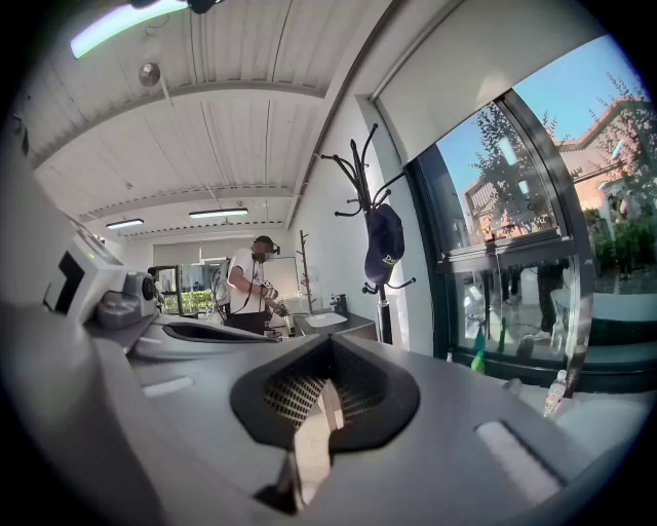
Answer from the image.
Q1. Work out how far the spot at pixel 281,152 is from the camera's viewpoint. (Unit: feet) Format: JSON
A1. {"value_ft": 6}

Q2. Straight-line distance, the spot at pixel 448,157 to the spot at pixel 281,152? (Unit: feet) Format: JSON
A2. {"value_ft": 7}

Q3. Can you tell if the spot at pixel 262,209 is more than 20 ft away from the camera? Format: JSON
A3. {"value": false}

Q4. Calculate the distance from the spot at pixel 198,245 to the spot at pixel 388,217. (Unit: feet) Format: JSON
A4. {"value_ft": 16}

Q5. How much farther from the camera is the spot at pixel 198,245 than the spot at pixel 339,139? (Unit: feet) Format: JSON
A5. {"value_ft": 8}

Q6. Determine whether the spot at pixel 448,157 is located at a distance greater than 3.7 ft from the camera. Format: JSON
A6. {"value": false}

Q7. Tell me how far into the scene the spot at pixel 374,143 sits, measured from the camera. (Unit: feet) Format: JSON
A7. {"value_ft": 3}

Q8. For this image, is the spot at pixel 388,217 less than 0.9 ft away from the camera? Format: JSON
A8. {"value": false}

